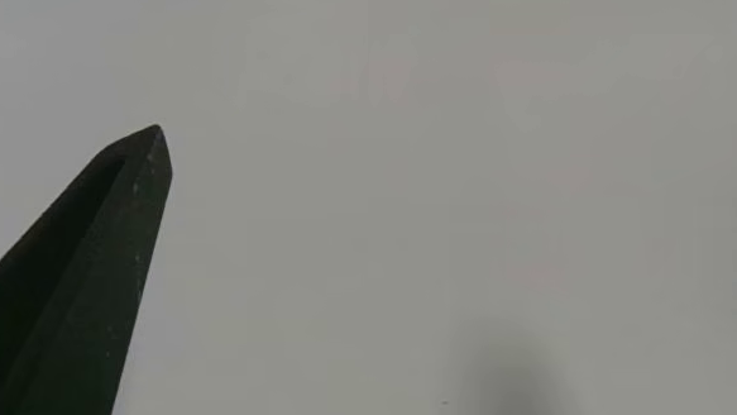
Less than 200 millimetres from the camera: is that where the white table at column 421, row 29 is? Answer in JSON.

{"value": false}

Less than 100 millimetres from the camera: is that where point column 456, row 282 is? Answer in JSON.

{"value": false}

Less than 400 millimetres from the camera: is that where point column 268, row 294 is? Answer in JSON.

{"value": true}

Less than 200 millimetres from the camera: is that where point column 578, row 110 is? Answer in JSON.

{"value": false}

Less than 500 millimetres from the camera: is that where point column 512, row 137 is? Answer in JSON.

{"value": true}

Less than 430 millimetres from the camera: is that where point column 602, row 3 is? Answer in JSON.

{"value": true}

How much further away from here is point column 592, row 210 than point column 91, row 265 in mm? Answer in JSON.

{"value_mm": 135}

